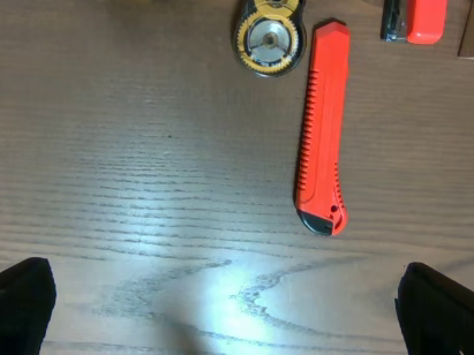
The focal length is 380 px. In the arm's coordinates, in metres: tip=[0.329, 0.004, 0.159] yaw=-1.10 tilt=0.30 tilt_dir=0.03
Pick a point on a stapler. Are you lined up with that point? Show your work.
Stapler: at (414, 7)
Going straight down, the gripper lands at: (191, 150)
Gap right in the image: about 0.130 m
Gap up in the image: about 0.092 m
Image right, in the arm's axes = (cos(yaw), sin(yaw)) = (cos(-1.10), sin(-1.10)) = (0.454, -0.891)
Image up, in the arm's axes = (-sin(yaw), cos(yaw)) = (0.891, 0.454)
Move = gap right * image right + gap up * image up = 0.130 * (0.454, -0.891) + 0.092 * (0.891, 0.454) = (0.141, -0.074) m
Goal = tip + move = (0.329, 0.004) + (0.141, -0.074) = (0.470, -0.070) m
Distance to move = sqrt(0.141^2 + (-0.074)^2) = 0.159 m
Lined up (within 0.02 m)? 0.159 >= 0.02, so no
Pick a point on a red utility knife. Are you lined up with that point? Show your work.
Red utility knife: at (320, 204)
Going straight down, the gripper lands at: (191, 150)
Gap right in the image: about 0.090 m
Gap up in the image: about -0.038 m
Image right, in the arm's axes = (cos(yaw), sin(yaw)) = (cos(-1.10), sin(-1.10)) = (0.454, -0.891)
Image up, in the arm's axes = (-sin(yaw), cos(yaw)) = (0.891, 0.454)
Move = gap right * image right + gap up * image up = 0.090 * (0.454, -0.891) + (-0.038) * (0.891, 0.454) = (0.007, -0.097) m
Goal = tip + move = (0.329, 0.004) + (0.007, -0.097) = (0.336, -0.093) m
Distance to move = sqrt(0.007^2 + (-0.097)^2) = 0.097 m
Lined up (within 0.02 m)? 0.097 >= 0.02, so no
